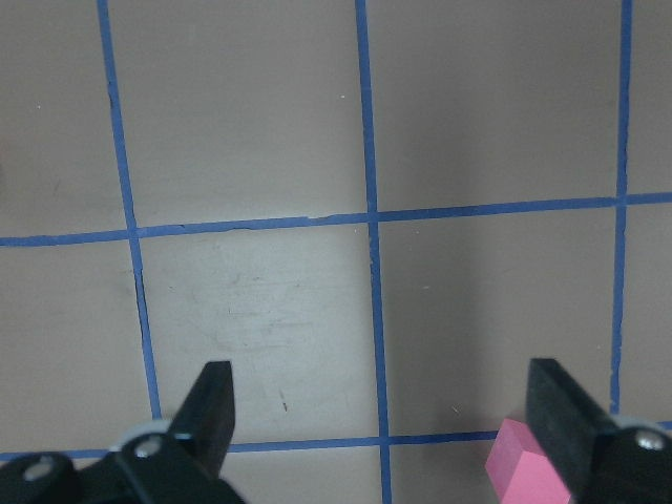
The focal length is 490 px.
[request] What depth does the camera see the pink cube seen at (525, 462) at?
(A) 448 millimeters (B) 783 millimeters
[reply] (A)
[request] What's the distance from my viewpoint to the point at (504, 414)?
(A) 326 millimeters (B) 512 millimeters
[reply] (B)
[request] Estimate the camera's range to the point at (296, 145).
(A) 332 millimeters (B) 469 millimeters
[reply] (B)
[request] What's the depth to the point at (471, 463)?
(A) 522 millimeters (B) 1003 millimeters
[reply] (A)
[request] Please report the distance between the lens and the point at (7, 453).
(A) 530 millimeters (B) 272 millimeters
[reply] (A)
[request] Distance from the pink cube seen at (525, 462) to the point at (223, 166)?
(A) 272 millimeters (B) 128 millimeters (C) 187 millimeters (D) 395 millimeters
[reply] (D)
